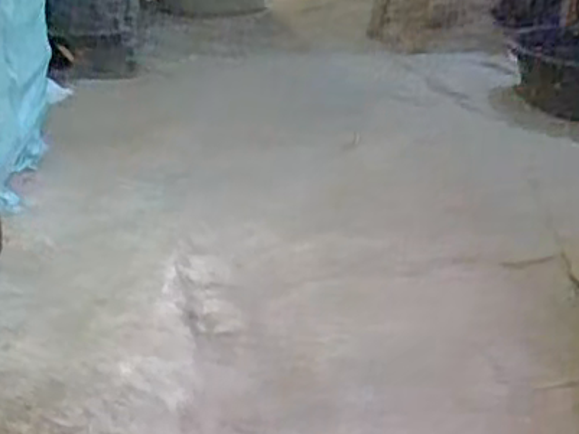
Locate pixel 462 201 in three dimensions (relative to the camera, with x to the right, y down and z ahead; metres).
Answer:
(0.287, -0.027, 1.581)

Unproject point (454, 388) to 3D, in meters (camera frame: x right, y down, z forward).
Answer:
(0.231, 0.246, 1.348)

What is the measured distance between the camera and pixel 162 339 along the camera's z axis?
4.234ft

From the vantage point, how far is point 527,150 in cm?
182.2

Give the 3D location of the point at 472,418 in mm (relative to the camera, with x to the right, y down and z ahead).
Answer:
(251, 282, 1315)

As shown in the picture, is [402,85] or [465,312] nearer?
[465,312]

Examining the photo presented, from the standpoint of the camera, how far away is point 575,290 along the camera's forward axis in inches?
56.29

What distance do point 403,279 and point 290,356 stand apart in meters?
0.236

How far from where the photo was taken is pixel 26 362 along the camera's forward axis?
3.674ft

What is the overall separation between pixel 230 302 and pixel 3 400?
0.445m

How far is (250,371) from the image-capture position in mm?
1318

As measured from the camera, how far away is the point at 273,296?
143.2 centimetres

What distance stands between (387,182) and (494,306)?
0.496 meters

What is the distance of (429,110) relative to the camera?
1944 millimetres

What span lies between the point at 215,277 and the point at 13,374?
1.372 ft

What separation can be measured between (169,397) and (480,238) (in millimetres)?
596

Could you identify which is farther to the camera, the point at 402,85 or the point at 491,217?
the point at 402,85

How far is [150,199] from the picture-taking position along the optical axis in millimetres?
1625

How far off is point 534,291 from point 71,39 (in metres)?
1.227

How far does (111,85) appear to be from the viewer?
2.264 meters
